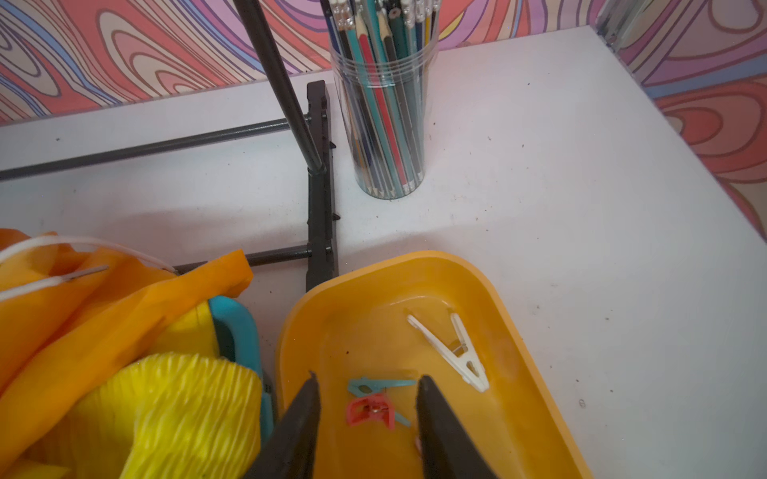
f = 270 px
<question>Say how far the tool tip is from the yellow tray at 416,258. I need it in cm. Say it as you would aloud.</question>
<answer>thirteen centimetres</answer>
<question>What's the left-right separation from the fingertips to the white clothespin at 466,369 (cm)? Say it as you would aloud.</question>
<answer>right by eight centimetres</answer>
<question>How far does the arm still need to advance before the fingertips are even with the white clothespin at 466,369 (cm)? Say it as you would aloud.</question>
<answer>nine centimetres</answer>
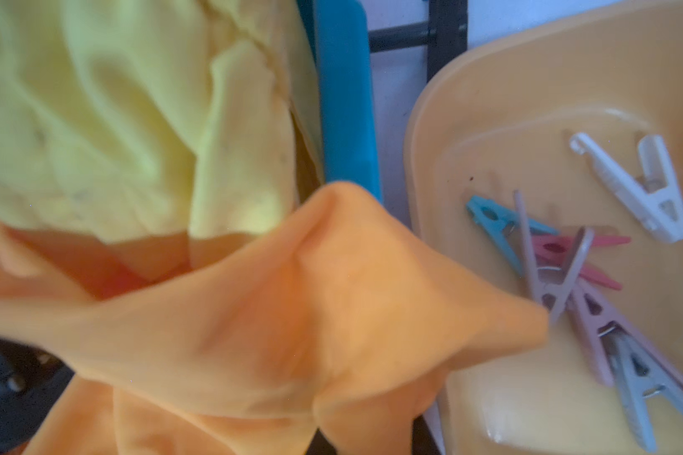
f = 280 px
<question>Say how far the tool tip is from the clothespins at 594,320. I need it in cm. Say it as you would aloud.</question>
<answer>fifteen centimetres</answer>
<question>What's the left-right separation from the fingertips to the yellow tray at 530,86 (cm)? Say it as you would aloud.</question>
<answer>right by nine centimetres</answer>
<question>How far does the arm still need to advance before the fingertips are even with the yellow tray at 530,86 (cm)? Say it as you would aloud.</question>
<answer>thirteen centimetres</answer>
